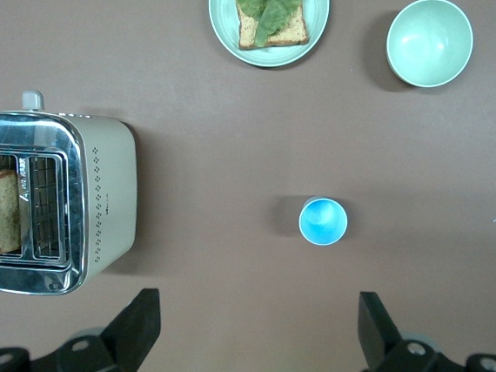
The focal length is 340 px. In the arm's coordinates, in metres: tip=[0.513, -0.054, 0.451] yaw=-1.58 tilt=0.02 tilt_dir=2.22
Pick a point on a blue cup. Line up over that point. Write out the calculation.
Blue cup: pixel (324, 219)
Going straight down, the gripper lands at: (279, 191)
Error right in the picture ≈ 0.078 m
Error up in the picture ≈ -0.050 m
Picture right, in the arm's axes = (cos(yaw), sin(yaw)) = (cos(-1.58), sin(-1.58)) = (-0.009, -1.000)
Picture up, in the arm's axes = (-sin(yaw), cos(yaw)) = (1.000, -0.009)
Move = error right × picture right + error up × picture up = 0.078 × (-0.009, -1.000) + (-0.050) × (1.000, -0.009) = (-0.051, -0.078) m
Goal = tip + move = (0.513, -0.054) + (-0.051, -0.078) = (0.462, -0.132) m
Length of the move = √((-0.051)² + (-0.078)²) = 0.093 m
Lined up before moving (within 0.02 m)? 0.093 ≥ 0.02, so no
